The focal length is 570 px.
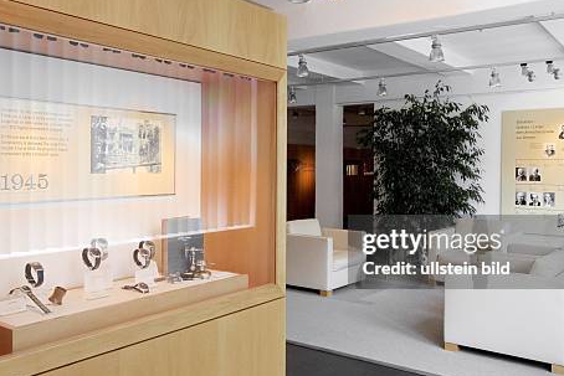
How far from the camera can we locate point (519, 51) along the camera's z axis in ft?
24.4

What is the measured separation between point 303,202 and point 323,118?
3330 millimetres

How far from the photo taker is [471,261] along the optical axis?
253 inches

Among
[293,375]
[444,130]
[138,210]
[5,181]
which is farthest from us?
[444,130]

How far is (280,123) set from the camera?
1980mm

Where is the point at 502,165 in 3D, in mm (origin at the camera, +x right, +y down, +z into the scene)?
(3242, -331, 8437)

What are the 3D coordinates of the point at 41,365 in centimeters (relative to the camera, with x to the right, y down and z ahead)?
(-54, 40, 129)

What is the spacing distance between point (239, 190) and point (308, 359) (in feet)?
9.16

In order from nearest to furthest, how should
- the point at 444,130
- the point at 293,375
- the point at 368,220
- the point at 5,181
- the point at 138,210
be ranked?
1. the point at 5,181
2. the point at 138,210
3. the point at 293,375
4. the point at 444,130
5. the point at 368,220

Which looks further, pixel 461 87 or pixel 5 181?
pixel 461 87

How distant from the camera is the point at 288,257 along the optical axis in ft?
23.0

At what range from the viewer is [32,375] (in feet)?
4.20

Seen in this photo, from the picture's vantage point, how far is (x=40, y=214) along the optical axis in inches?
54.6

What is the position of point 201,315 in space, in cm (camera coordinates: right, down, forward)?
(-23, 37, 167)

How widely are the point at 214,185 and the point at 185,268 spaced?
0.94ft

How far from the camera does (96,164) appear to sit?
4.98 feet

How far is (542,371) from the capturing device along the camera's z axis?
4195mm

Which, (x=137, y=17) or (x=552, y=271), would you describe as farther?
(x=552, y=271)

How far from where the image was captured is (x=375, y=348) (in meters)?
4.70

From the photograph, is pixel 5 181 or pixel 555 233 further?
pixel 555 233

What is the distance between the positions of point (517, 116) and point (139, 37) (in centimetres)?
780

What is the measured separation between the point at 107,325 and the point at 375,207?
27.3 feet

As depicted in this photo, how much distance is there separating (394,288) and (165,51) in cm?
602
